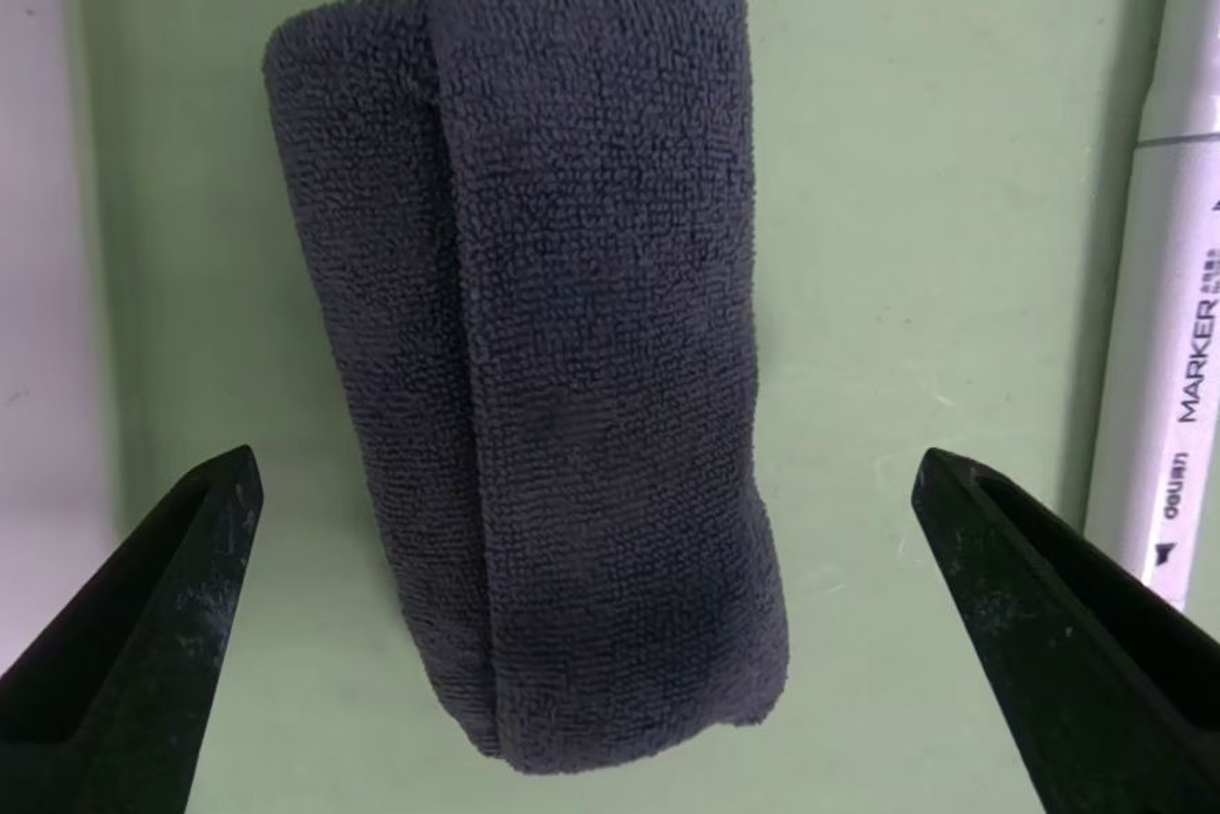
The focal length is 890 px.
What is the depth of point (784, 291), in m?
0.16
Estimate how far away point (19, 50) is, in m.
0.14
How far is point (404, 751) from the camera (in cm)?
17.8
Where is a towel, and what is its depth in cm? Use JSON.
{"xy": [586, 411], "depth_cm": 11.8}
